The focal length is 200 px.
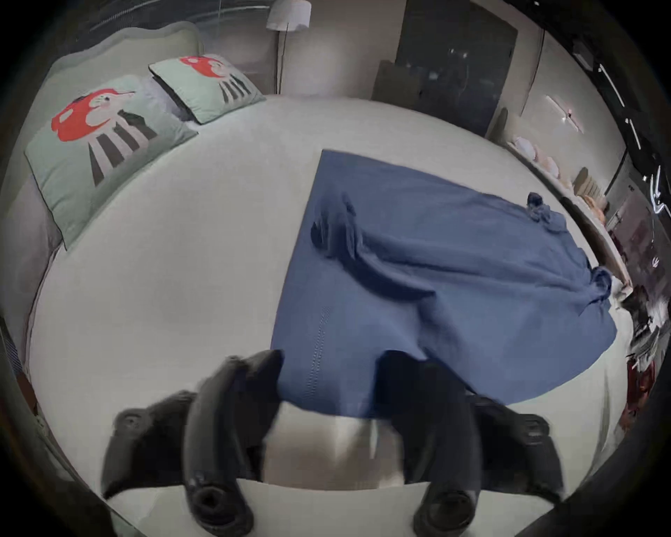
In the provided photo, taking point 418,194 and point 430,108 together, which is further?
point 430,108

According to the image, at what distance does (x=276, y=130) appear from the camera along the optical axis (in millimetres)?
342

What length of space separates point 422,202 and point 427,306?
14.3 centimetres

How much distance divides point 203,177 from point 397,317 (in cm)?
29.9

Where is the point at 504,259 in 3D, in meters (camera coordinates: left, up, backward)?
(-0.209, 0.010, -0.188)

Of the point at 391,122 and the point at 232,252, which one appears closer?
the point at 232,252

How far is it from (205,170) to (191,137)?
0.271 m

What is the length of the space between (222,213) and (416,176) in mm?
258

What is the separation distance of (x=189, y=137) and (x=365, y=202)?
1.600ft

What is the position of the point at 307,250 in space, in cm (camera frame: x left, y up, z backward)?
(2.3, 1.4, -16.0)

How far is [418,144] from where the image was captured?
37.2 cm

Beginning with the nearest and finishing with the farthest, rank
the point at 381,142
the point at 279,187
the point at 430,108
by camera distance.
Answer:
the point at 279,187
the point at 381,142
the point at 430,108

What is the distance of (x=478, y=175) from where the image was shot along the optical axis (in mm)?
324

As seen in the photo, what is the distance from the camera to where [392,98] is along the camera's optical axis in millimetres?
1179

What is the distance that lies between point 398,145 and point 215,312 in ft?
1.345

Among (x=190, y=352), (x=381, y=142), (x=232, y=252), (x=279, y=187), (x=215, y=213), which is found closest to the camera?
(x=190, y=352)

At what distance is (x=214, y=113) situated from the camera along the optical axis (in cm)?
44.4

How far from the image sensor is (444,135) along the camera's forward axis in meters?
0.510

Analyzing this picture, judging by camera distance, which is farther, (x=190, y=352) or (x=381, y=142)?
(x=381, y=142)

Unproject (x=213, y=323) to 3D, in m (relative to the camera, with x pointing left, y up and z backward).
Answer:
(0.083, -0.038, -0.115)

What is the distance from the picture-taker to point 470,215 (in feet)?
0.756

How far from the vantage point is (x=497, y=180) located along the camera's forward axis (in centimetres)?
34.0

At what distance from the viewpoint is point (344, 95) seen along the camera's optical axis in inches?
70.00
